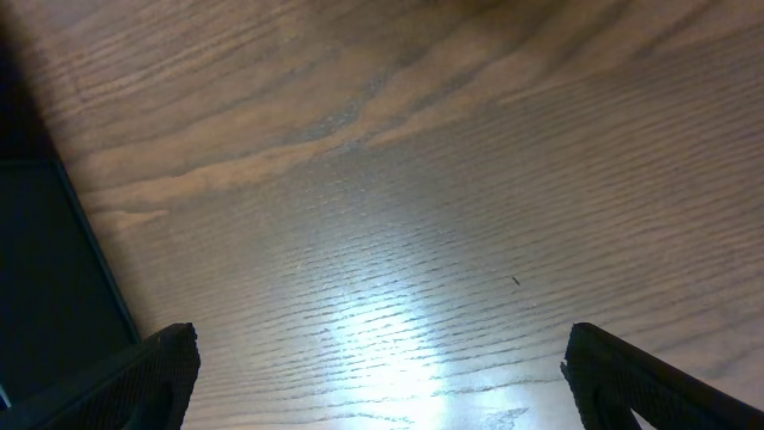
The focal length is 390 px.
(1) Distance from the jaw tips to the container at pixel (48, 263) along the approach axis?
[1] 4.9 inches
[2] 1.5 inches
[3] 2.7 inches
[4] 0.8 inches
Solution: [1] 4.9 inches
(2) left/right distance from the fingertips to the container at pixel (48, 263)
[1] 7.9 inches to the right
[2] 7.9 inches to the left
Solution: [2] 7.9 inches to the left
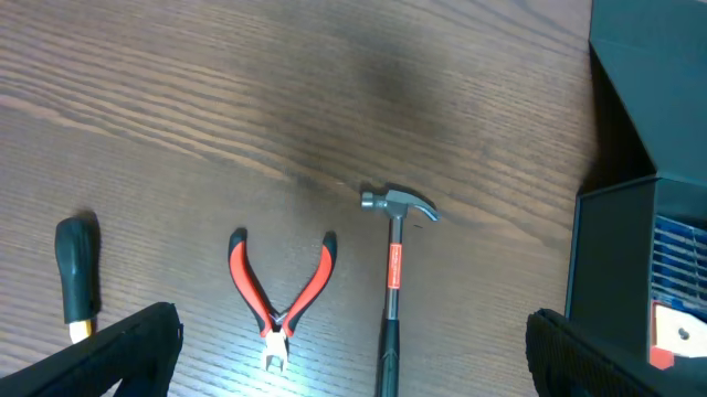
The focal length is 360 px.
(3) Distance from the jaw tips to the green-handled screwdriver at pixel (76, 270) along the approach axis?
[1] 9.3 inches
[2] 3.2 inches
[3] 15.9 inches
[4] 5.5 inches
Solution: [4] 5.5 inches
(4) left/right distance from the fingertips to the green-handled screwdriver at pixel (76, 270)
[1] 8.0 inches to the right
[2] 8.0 inches to the left
Solution: [2] 8.0 inches to the left
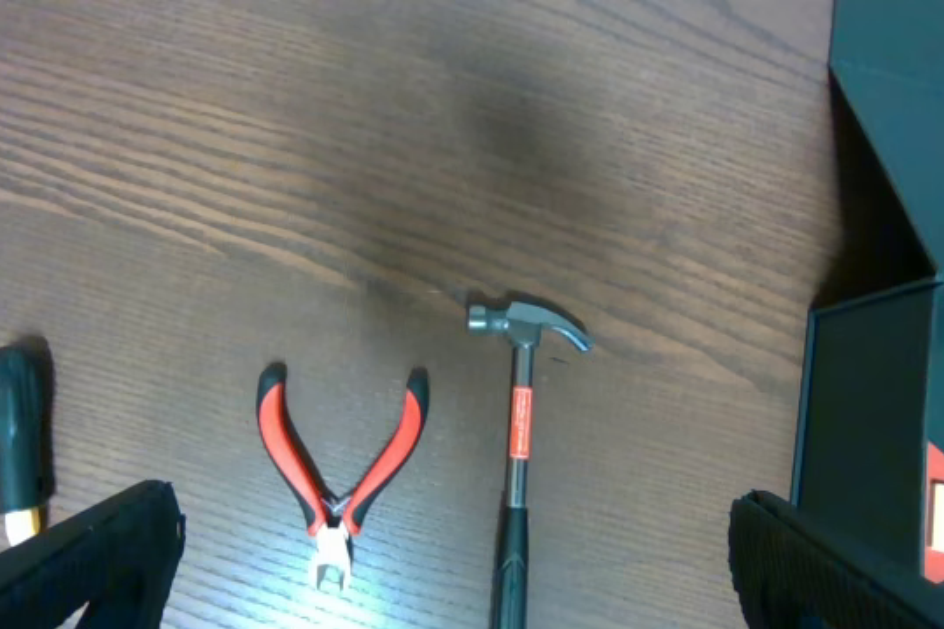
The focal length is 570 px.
(5) Distance from the jaw tips to the red-handled pliers at pixel (312, 494) along the approach axis?
[1] 1.9 inches
[2] 5.3 inches
[3] 3.1 inches
[4] 1.1 inches
Solution: [2] 5.3 inches
(6) left/right distance from the fingertips to the red-handled pliers at pixel (312, 494)
[1] 2.7 inches to the right
[2] 2.7 inches to the left
Solution: [2] 2.7 inches to the left
